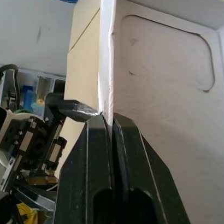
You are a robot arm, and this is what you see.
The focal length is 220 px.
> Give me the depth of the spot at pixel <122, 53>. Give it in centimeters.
12.3cm from the camera.
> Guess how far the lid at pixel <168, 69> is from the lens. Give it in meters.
0.137m, roughly.
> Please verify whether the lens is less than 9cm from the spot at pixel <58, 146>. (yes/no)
no
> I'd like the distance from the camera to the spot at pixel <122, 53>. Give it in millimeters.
It's about 123mm away.
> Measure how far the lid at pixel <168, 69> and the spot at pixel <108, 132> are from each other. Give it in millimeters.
That's roughly 80mm.
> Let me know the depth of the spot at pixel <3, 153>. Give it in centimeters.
Maybe 19.5cm.
